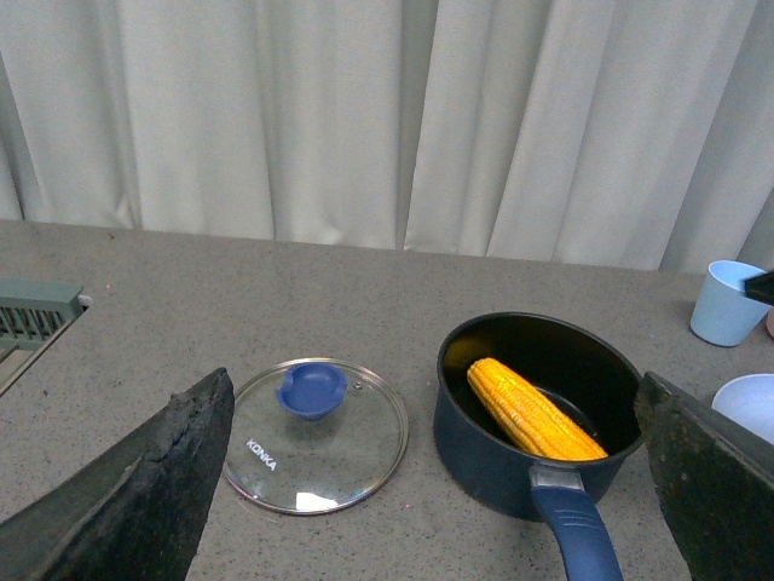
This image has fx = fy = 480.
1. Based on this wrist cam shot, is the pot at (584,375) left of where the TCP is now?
nope
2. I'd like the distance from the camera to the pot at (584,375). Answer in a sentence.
In camera coordinates, the pot at (584,375) has a depth of 448 mm.
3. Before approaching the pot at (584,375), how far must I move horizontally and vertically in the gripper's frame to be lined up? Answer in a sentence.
To center the pot at (584,375) on the tool axis, the gripper moves 175 mm right and 219 mm down.
